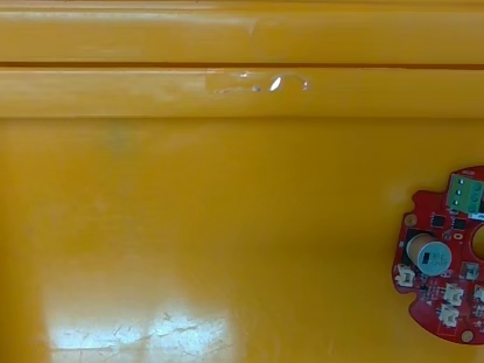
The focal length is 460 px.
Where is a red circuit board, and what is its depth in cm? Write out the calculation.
Position in the image: (471, 298)
Opposite edges: (476, 167), (476, 343)
Apparent span = 343 − 167 = 176 px
Physical span ≈ 9.1 cm
Depth = focal length × physical span ÷ apparent span = 460 × 9.1 ÷ 176 = 23.8 cm
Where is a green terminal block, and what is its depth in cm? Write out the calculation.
Position in the image: (461, 194)
Opposite edges: (461, 212), (468, 179)
Apparent span = √((468 − 461)² + (212 − 179)²) = 34 px
Physical span ≈ 1.6 cm
Depth = focal length × physical span ÷ apparent span = 460 × 1.6 ÷ 34 = 21.6 cm
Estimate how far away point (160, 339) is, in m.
0.243
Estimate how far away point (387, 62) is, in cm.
13.9
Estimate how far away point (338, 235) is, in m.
0.227
